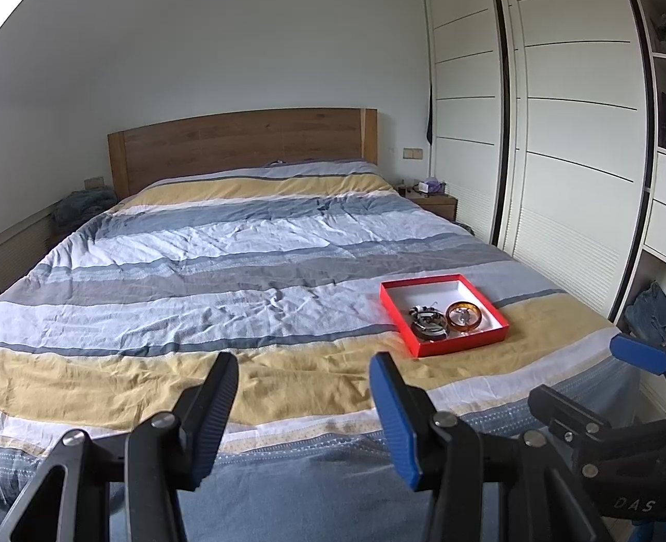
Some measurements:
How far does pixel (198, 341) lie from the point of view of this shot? It's 1.7 feet away.
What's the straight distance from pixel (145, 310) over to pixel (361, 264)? I get 1.8 feet.
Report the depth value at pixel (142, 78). Pixel (142, 78) sits about 5.1 feet away.
